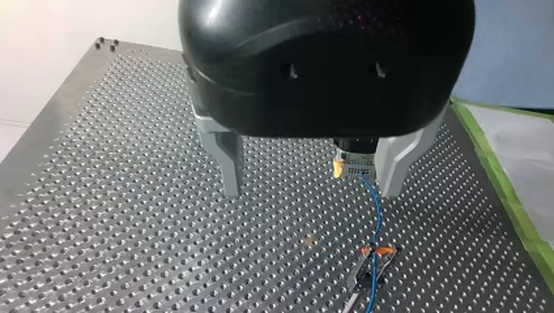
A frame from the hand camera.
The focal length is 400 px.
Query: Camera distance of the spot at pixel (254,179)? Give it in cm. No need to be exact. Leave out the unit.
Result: 63
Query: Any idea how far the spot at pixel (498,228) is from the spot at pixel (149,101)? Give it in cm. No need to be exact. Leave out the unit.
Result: 64
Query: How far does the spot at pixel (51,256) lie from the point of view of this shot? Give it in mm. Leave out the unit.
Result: 466
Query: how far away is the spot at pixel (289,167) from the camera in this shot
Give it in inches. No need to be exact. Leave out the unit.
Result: 26
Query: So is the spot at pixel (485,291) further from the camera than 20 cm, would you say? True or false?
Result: True
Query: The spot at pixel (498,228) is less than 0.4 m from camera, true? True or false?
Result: False
